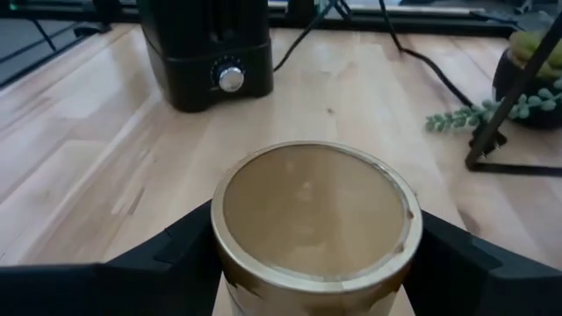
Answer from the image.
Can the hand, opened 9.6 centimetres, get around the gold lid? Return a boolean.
true
